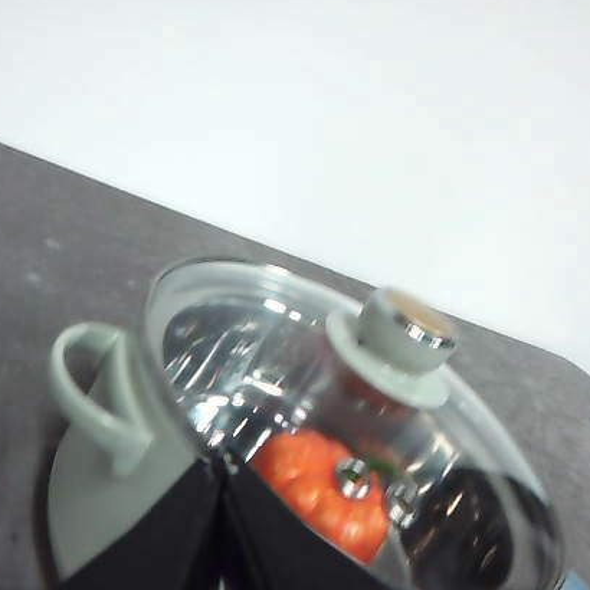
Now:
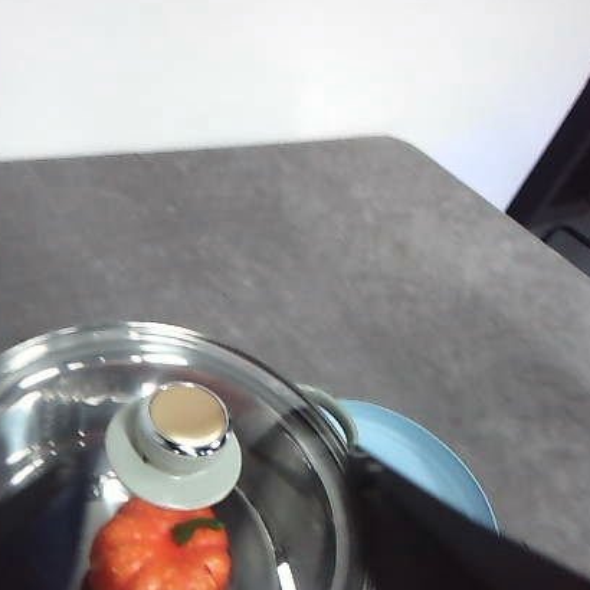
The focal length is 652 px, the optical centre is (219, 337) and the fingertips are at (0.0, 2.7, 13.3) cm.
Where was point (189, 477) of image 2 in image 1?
[396, 375]
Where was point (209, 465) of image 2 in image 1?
[419, 373]
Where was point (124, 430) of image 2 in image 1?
[341, 322]
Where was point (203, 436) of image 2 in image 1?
[430, 327]
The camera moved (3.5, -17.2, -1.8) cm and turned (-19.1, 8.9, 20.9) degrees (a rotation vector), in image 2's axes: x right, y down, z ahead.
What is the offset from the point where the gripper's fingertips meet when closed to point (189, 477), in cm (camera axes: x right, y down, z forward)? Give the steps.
Match in image 1: (396, 375)
Lens distortion: small
Corrected for the turn = (396, 375) rotated by (19.1, -8.9, -20.9) degrees = (260, 110)
Parallax in y = 110 − 477 = -367 px
Pixels from centre = 110 − 337 = -227 px
Depth = (focal length × move down − pixels from centre × move ahead) ÷ parallax = (652 × (-17.2) − (-227) × (-1.8)) ÷ (-367) = (-11214.4 − 408.6) ÷ (-367) = -11623 ÷ (-367) = 31.7 cm
Right of the camera = (x − centre x) × depth ÷ focal length = (189 − 219) × 31.7 ÷ 652 = -1.5 cm
Down from the camera = (y − centre y) × depth ÷ focal length = (477 − 337) × 31.7 ÷ 652 = 6.8 cm
Offset = (right, down, depth) − fingertips = (-1.5, 6.8, 31.7) − (0.0, 2.7, 13.3) = (-1.5, 4.1, 18.4) cm
Between the fingers? no
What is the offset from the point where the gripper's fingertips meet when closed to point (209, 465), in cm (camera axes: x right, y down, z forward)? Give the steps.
Match in image 1: (419, 373)
Lens distortion: small
Corrected for the turn = (419, 373) rotated by (19.1, -8.9, -20.9) degrees = (281, 100)
Parallax in y = 100 − 465 = -365 px
Pixels from centre = 100 − 337 = -237 px
Depth = (focal length × move down − pixels from centre × move ahead) ÷ parallax = (652 × (-17.2) − (-237) × (-1.8)) ÷ (-365) = (-11214.4 − 426.6) ÷ (-365) = -11641 ÷ (-365) = 31.9 cm
Right of the camera = (x − centre x) × depth ÷ focal length = (209 − 219) × 31.9 ÷ 652 = -0.5 cm
Down from the camera = (y − centre y) × depth ÷ focal length = (465 − 337) × 31.9 ÷ 652 = 6.3 cm
Offset = (right, down, depth) − fingertips = (-0.5, 6.3, 31.9) − (0.0, 2.7, 13.3) = (-0.5, 3.6, 18.6) cm
Between the fingers? no
